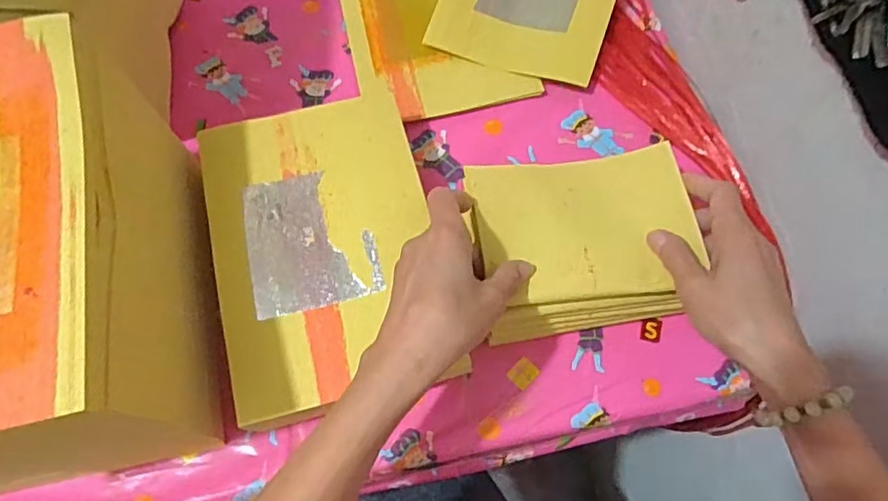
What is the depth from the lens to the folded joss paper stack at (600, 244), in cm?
42.7
